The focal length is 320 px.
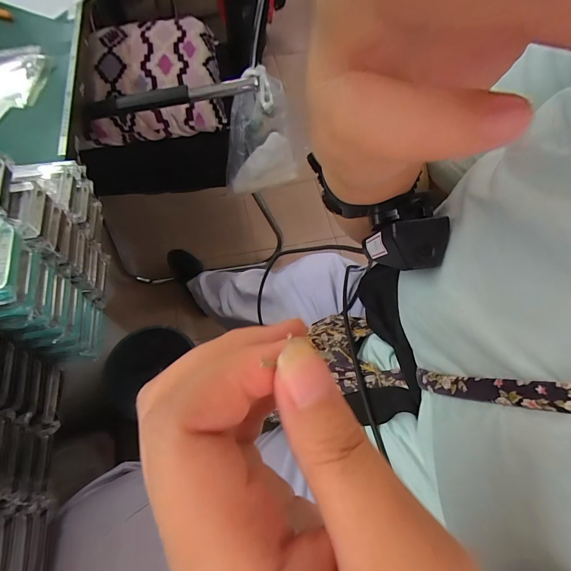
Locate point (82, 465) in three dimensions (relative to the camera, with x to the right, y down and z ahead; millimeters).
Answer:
(-420, 372, 614)

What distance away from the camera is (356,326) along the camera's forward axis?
0.341 metres

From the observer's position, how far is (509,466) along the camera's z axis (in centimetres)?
14.5

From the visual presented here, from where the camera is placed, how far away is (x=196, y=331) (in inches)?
39.39

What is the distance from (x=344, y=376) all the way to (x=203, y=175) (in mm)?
655

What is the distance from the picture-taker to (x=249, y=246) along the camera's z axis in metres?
1.180

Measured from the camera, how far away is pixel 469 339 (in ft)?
0.598

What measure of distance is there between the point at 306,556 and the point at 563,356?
0.487ft

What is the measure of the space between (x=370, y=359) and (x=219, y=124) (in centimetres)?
59.4

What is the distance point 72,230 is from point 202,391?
1.060 feet

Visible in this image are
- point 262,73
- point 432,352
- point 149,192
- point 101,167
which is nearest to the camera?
point 432,352

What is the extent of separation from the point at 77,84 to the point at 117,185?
24.1 centimetres

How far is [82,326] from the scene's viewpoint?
0.297 m

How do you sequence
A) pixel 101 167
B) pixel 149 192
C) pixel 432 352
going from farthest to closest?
pixel 149 192 > pixel 101 167 > pixel 432 352

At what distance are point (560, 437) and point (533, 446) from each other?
1.1cm

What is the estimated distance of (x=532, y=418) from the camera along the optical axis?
152 mm

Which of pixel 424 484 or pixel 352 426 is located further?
pixel 424 484

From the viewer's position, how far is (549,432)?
0.143 meters

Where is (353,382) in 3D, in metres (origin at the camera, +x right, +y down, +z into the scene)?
(0.064, 0.095, 0.302)

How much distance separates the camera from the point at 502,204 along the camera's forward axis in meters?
0.160

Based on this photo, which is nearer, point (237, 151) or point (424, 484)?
point (424, 484)

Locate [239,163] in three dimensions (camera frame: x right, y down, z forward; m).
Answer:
(-0.107, -0.273, 0.760)

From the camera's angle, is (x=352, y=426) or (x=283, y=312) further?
(x=283, y=312)
